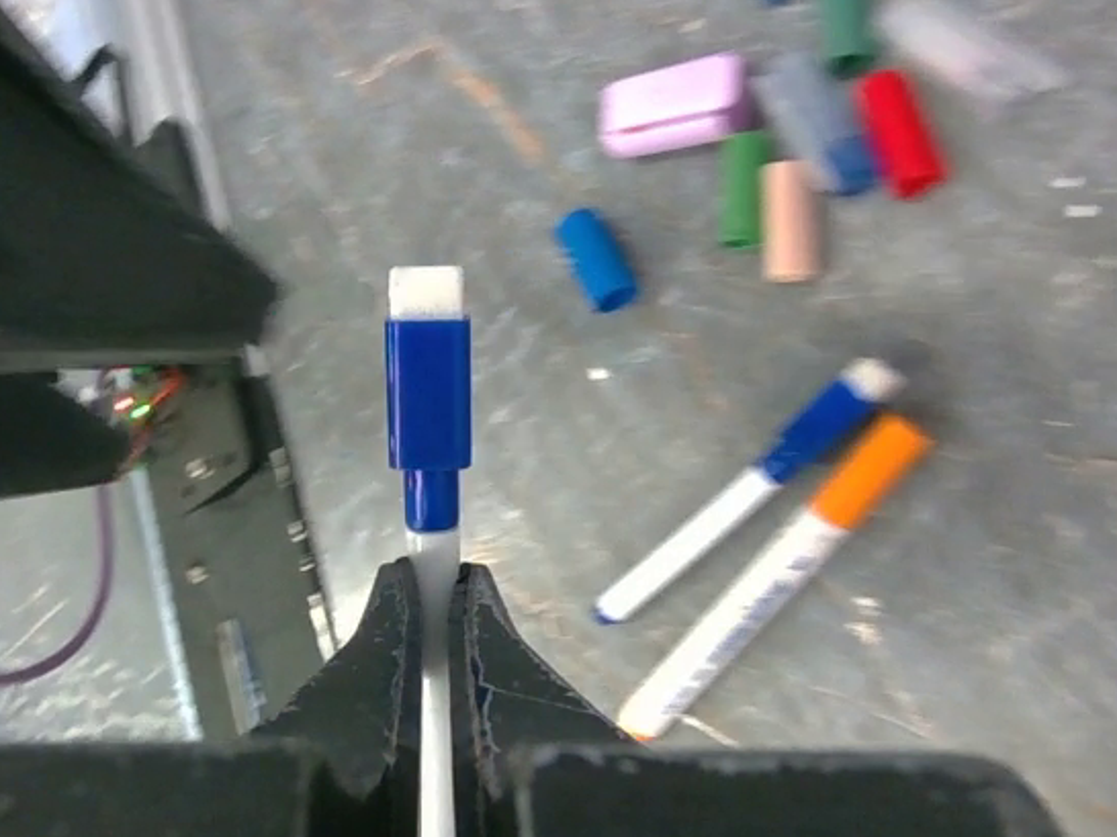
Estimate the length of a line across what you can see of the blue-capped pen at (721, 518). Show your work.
Physical span ≈ 10.9 cm
Edge pixels: (608, 623), (886, 366)
Apparent span = √((886 - 608)² + (623 - 366)²) = 379 px
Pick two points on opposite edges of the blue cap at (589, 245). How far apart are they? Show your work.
Physical span ≈ 3.3 cm
Edge pixels: (573, 212), (620, 307)
Apparent span = √((620 - 573)² + (307 - 212)²) = 106 px
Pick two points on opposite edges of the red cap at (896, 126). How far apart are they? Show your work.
Physical span ≈ 3.3 cm
Edge pixels: (872, 72), (924, 190)
Apparent span = √((924 - 872)² + (190 - 72)²) = 129 px
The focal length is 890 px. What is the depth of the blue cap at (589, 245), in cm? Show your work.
Depth = focal length × physical span / apparent span = 890 × 3.3 / 106 = 27.7 cm
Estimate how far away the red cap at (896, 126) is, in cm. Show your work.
Depth = focal length × physical span / apparent span = 890 × 3.3 / 129 = 22.8 cm
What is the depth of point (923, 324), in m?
0.220
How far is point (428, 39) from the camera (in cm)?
33.7
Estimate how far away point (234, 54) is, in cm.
42.7
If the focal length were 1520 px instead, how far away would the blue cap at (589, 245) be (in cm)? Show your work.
Depth = focal length × physical span / apparent span = 1520 × 3.3 / 106 = 47.3 cm
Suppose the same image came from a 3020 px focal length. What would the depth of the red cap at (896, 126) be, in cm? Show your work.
Depth = focal length × physical span / apparent span = 3020 × 3.3 / 129 = 77.3 cm
